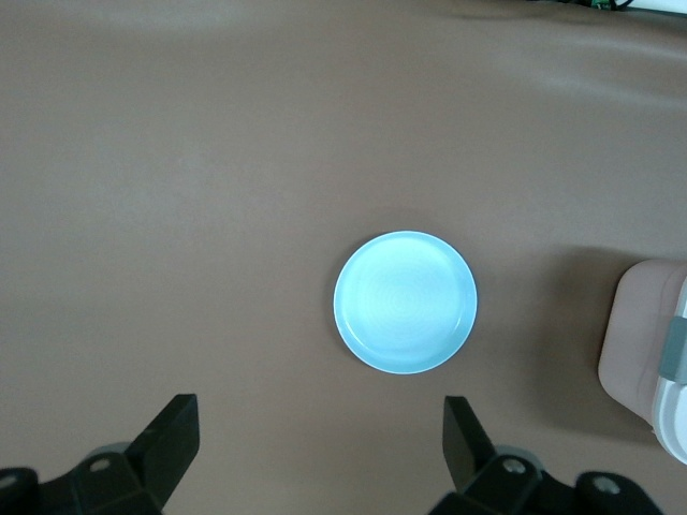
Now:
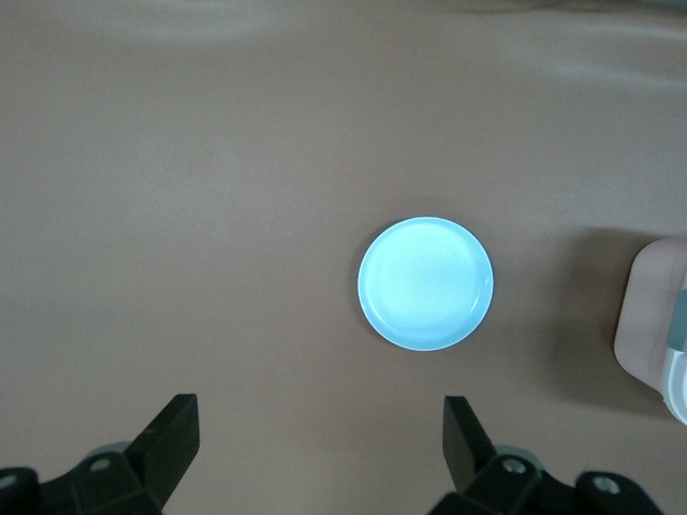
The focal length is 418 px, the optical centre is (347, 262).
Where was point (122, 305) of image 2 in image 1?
[70, 319]
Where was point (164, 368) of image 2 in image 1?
[116, 390]
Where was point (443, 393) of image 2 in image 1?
[422, 418]
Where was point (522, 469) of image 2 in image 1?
on the gripper
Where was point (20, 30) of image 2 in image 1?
out of view
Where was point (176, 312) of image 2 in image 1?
[131, 328]
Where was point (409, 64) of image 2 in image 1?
[393, 68]
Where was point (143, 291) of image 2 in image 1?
[94, 304]
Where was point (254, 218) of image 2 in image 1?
[222, 226]
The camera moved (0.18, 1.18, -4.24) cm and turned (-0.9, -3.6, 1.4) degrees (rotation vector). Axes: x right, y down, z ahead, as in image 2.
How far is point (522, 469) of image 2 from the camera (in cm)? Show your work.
In image 1: it moves with the camera, so can't triangulate
Estimated depth ≈ 10.3 cm
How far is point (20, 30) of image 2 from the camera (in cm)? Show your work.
In image 1: out of view, so can't triangulate
Estimated depth ≈ 57.4 cm
